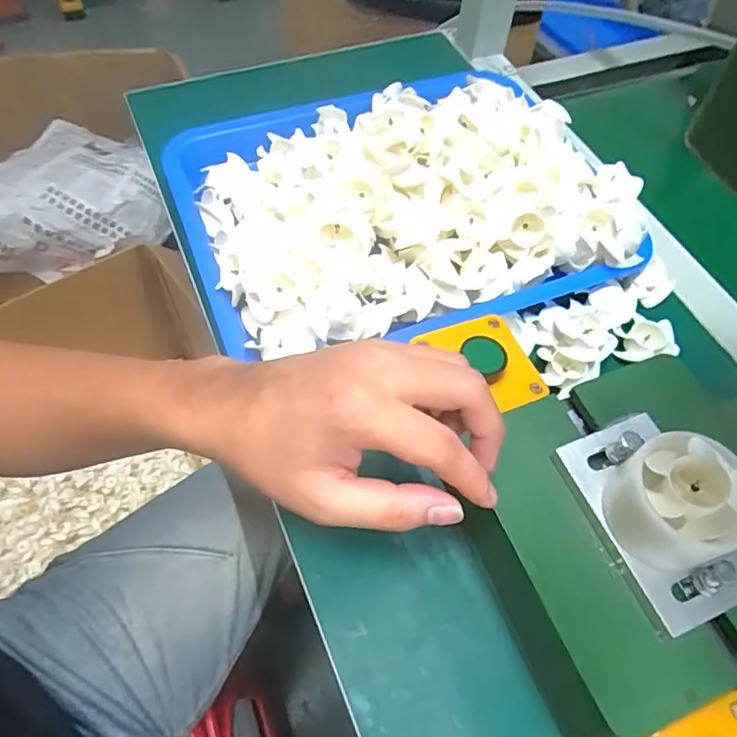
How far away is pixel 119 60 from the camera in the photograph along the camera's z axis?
3.524 ft

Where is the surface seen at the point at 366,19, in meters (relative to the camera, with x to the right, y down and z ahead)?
(-0.004, -0.705, 1.153)

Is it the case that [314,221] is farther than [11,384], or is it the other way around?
[314,221]

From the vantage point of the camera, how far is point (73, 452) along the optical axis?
0.32m

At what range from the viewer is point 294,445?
24.3cm

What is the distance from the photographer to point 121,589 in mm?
475

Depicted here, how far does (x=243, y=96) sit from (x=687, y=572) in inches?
23.37

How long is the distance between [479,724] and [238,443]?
0.20 metres

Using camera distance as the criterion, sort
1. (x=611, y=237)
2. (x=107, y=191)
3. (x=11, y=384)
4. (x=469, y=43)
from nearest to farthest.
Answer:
(x=11, y=384)
(x=611, y=237)
(x=469, y=43)
(x=107, y=191)

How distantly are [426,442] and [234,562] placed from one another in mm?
352

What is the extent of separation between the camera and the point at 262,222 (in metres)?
0.41

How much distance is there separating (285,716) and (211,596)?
541 millimetres

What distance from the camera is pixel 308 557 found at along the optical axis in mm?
338

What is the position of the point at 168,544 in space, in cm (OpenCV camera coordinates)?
(-17.6, 15.5, 50.4)

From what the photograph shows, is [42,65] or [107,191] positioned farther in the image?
[42,65]

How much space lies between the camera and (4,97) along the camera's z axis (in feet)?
3.75

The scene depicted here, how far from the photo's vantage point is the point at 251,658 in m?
0.94

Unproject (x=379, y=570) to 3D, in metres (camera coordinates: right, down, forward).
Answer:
(0.007, 0.119, 0.338)

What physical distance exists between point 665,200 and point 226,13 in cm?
197.7

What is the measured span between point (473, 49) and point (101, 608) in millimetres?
658

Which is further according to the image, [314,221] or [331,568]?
[314,221]

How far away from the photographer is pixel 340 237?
389mm

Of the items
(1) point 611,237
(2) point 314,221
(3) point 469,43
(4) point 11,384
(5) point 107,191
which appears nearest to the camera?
(4) point 11,384
